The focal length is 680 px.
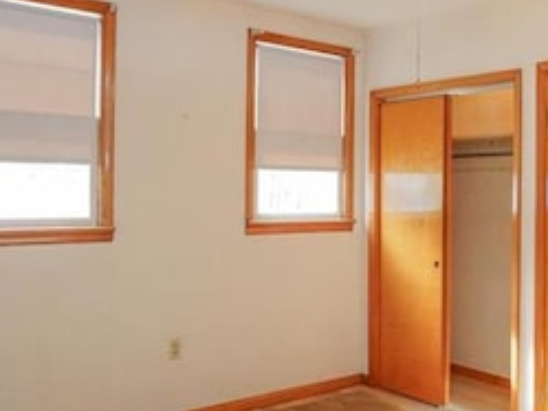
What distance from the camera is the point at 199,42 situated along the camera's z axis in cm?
430

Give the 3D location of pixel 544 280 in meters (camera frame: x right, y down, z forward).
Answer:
(1.52, 0.43, 3.60)

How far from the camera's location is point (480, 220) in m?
4.97

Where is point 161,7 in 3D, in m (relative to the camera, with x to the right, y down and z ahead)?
(-0.61, -1.16, 4.19)

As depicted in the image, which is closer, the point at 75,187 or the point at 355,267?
the point at 75,187

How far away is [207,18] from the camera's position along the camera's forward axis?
14.2 ft

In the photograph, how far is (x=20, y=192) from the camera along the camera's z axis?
3.89 metres

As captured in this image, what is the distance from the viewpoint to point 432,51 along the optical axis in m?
4.34

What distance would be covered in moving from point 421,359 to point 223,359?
1281mm

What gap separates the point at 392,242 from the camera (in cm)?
477

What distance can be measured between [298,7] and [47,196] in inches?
72.4

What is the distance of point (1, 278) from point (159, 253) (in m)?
0.80

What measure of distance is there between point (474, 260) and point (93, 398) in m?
2.70

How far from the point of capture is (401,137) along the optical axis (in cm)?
465

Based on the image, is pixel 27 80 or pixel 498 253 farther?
pixel 498 253

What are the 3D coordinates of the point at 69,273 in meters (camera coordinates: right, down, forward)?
(-1.03, 0.36, 3.99)

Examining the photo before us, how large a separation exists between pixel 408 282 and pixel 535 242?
117 cm

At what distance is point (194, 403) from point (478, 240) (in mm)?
2277

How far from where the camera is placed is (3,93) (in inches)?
150

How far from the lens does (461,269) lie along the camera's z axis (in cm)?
513

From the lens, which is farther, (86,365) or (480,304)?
(480,304)
